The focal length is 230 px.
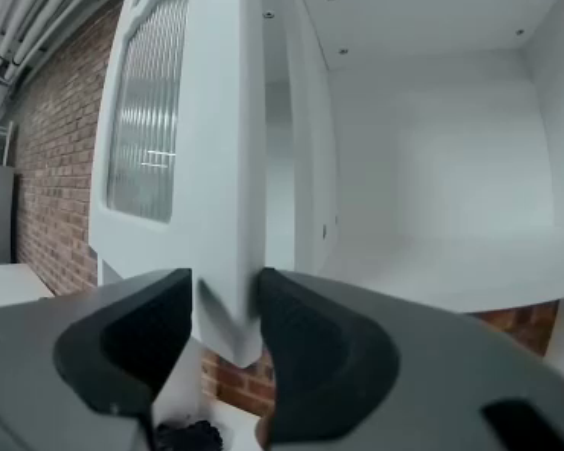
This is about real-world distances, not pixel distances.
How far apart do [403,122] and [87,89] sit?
4.297ft

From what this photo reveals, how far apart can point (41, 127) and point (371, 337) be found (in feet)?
6.527

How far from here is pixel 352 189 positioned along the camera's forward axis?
1.310 feet

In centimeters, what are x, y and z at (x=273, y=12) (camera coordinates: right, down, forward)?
(0.5, -26.3, 21.4)

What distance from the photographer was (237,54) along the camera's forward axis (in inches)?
3.63

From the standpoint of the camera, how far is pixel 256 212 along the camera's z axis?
110 mm

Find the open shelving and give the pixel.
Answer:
[448, 75]

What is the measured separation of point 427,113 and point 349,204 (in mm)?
201

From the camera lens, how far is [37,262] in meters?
1.021

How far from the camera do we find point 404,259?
0.398 metres

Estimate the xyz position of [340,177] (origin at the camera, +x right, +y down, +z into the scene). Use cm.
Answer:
(10.3, -7.9, 40.1)

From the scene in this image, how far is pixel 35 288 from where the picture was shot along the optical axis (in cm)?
89.1

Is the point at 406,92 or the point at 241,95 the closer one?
the point at 241,95

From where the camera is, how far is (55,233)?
888 mm

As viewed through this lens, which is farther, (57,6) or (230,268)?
(57,6)

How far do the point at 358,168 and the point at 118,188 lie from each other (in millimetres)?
363

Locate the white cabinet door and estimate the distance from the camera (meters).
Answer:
(188, 75), 0.107 meters

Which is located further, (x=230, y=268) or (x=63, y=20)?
(x=63, y=20)

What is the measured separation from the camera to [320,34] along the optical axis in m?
0.272
